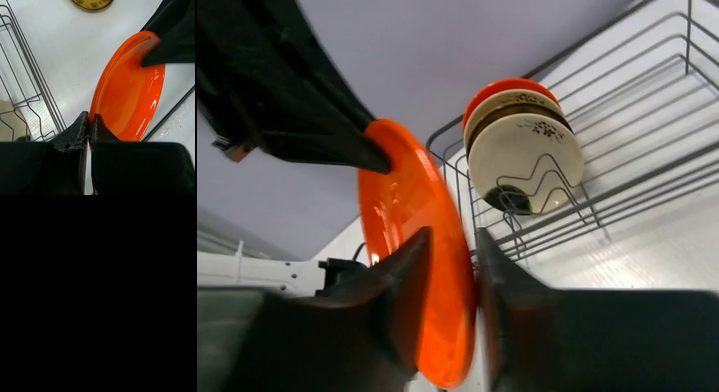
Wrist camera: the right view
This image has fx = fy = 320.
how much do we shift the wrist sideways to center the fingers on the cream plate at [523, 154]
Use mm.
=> Right by 83 mm
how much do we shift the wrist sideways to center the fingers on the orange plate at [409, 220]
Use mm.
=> Left by 29 mm
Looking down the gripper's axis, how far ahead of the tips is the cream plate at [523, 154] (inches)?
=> About 9.4 in
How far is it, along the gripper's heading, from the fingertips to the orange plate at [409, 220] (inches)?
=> About 1.4 in
